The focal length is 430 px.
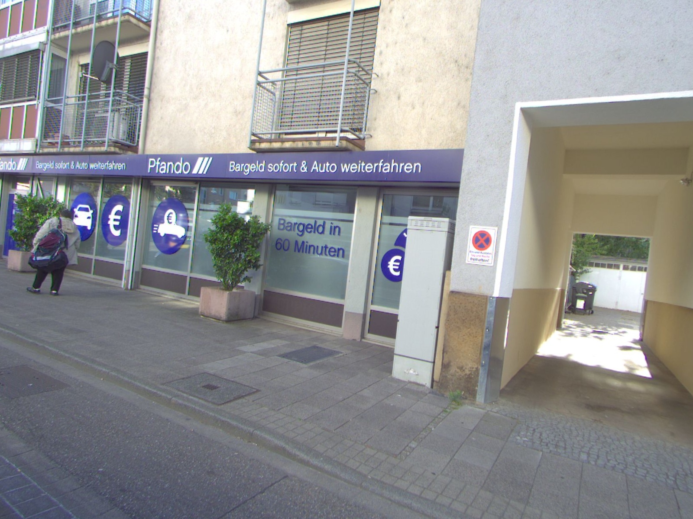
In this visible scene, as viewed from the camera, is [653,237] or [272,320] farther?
[653,237]

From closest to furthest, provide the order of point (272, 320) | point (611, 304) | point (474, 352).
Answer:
1. point (474, 352)
2. point (272, 320)
3. point (611, 304)

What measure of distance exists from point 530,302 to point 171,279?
723cm

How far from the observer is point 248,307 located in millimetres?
7615

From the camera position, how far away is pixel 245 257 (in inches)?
293

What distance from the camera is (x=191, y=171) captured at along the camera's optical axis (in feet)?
27.6

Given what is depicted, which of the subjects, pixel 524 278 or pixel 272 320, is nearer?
pixel 524 278

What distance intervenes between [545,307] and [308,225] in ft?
16.5

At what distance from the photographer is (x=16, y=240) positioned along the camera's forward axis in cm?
1109

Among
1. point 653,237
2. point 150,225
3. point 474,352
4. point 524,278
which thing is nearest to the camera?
point 474,352

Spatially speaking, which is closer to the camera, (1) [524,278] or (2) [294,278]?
(1) [524,278]

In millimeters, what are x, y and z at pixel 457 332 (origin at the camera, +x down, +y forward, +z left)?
(769, 4598, -1210)

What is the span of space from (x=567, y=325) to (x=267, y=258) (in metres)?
11.8

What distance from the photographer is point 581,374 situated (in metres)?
6.53

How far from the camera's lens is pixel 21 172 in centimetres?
1183

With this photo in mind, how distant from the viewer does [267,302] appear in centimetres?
800

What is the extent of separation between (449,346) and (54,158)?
1097cm

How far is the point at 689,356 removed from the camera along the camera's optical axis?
6.44 m

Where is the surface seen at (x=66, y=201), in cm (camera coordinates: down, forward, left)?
(-145, 1167, 733)

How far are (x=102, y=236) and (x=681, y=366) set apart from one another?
40.5 feet

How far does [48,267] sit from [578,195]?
13886mm

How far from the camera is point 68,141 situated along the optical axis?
10685 mm

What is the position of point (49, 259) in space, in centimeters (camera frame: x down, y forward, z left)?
(1, 788, 525)
